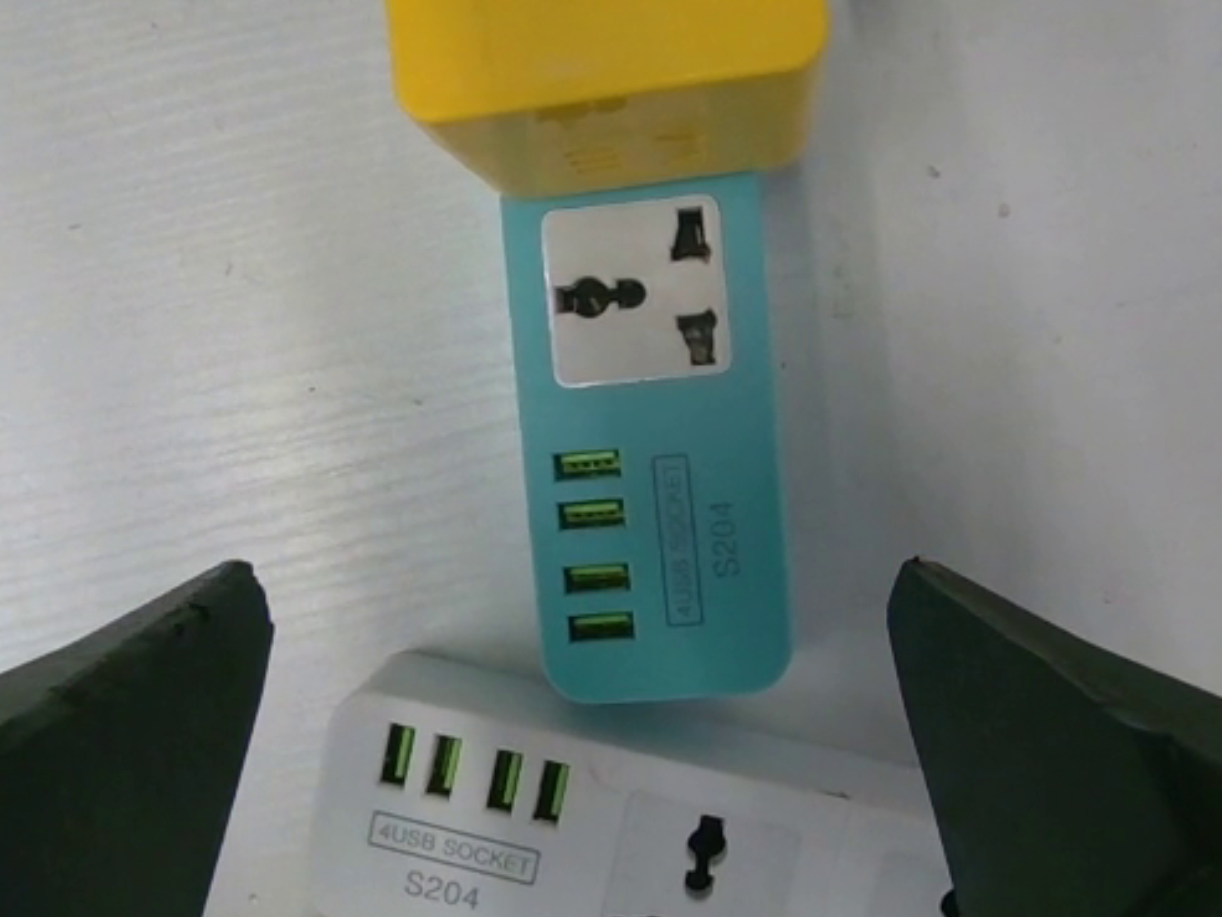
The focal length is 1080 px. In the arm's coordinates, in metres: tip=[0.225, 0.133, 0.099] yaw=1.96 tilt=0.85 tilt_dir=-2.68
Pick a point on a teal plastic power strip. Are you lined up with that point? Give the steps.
Teal plastic power strip: at (637, 262)
Going straight down, the gripper lands at: (610, 544)
Gap right in the image ≈ 0.005 m
Gap up in the image ≈ 0.053 m
Image right, in the arm's axes = (cos(yaw), sin(yaw)) = (cos(1.96), sin(1.96)) = (-0.379, 0.925)
Image up, in the arm's axes = (-sin(yaw), cos(yaw)) = (-0.925, -0.379)
Move = gap right × image right + gap up × image up = 0.005 × (-0.379, 0.925) + 0.053 × (-0.925, -0.379) = (-0.051, -0.015) m
Goal = tip + move = (0.225, 0.133) + (-0.051, -0.015) = (0.174, 0.118) m
Length of the move = √((-0.051)² + (-0.015)²) = 0.053 m
Lined up (within 0.02 m)? 0.053 ≥ 0.02, so no
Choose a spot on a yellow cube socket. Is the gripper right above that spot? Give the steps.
Yellow cube socket: at (607, 8)
Going straight down, the gripper lands at: (610, 544)
Gap right in the image ≈ 0.005 m
Gap up in the image ≈ 0.077 m
Image right, in the arm's axes = (cos(yaw), sin(yaw)) = (cos(1.96), sin(1.96)) = (-0.379, 0.925)
Image up, in the arm's axes = (-sin(yaw), cos(yaw)) = (-0.925, -0.379)
Move = gap right × image right + gap up × image up = 0.005 × (-0.379, 0.925) + 0.077 × (-0.925, -0.379) = (-0.073, -0.025) m
Goal = tip + move = (0.225, 0.133) + (-0.073, -0.025) = (0.152, 0.108) m
Length of the move = √((-0.073)² + (-0.025)²) = 0.077 m
Lined up (within 0.02 m)? 0.077 ≥ 0.02, so no
